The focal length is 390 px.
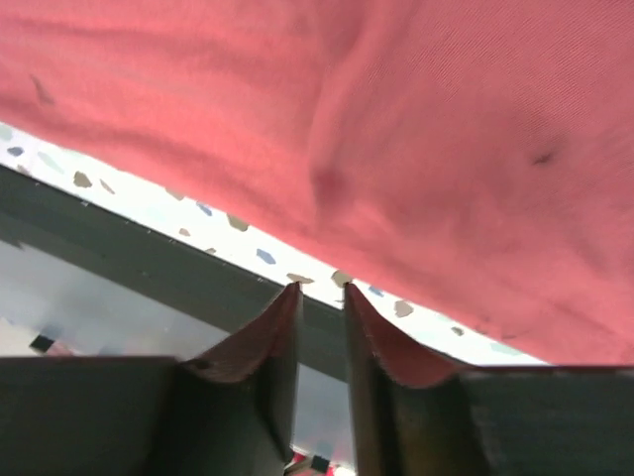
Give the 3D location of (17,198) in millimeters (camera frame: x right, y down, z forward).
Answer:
(-232, -34, 291)

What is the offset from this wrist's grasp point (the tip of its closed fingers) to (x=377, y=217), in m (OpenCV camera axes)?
(0.026, -0.030, 0.032)

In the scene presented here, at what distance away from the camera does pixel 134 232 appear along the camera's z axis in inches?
10.70

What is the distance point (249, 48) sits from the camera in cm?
12.9

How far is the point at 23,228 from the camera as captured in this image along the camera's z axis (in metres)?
0.330

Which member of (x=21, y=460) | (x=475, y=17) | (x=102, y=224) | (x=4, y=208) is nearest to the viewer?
(x=21, y=460)

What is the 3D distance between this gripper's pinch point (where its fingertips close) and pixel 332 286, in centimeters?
9.4

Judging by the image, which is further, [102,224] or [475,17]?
[102,224]

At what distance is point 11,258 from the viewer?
16.14 inches

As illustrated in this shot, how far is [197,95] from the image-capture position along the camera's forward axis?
6.01 inches

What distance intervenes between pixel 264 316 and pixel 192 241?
0.169 metres

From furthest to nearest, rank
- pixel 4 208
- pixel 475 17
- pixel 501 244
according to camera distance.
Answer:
1. pixel 4 208
2. pixel 501 244
3. pixel 475 17

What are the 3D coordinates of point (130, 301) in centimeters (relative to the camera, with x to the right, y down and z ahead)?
(-19.2, 5.7, 38.2)

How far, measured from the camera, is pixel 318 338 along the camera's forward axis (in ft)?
0.985

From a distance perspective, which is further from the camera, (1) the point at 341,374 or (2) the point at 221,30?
(1) the point at 341,374

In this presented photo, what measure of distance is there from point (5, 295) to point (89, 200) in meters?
0.420

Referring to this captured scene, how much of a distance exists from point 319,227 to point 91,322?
0.431 meters

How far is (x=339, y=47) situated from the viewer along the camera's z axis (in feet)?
0.401

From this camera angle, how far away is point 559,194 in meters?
0.141

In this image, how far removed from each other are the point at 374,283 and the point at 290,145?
93mm

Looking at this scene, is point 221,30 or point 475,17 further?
point 221,30

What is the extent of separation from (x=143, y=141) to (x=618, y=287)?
222 millimetres

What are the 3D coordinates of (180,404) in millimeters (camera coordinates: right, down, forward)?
(-16, 18, 44)

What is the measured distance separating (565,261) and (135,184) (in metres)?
0.228

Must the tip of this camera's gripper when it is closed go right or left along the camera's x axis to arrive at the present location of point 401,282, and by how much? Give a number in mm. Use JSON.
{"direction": "right", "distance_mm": 43}

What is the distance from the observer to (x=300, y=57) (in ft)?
0.416

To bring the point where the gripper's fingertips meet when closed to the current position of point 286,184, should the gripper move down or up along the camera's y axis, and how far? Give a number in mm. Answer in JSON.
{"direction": "up", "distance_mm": 45}
